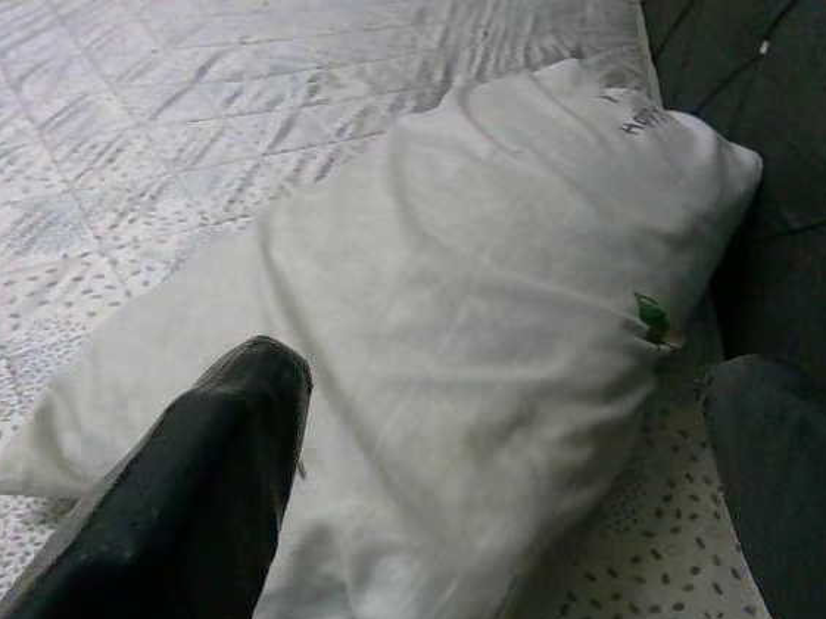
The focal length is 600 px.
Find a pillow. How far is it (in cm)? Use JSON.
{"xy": [460, 296], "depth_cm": 35.5}
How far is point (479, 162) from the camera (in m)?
0.44
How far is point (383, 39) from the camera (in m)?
0.95
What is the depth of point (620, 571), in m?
0.42
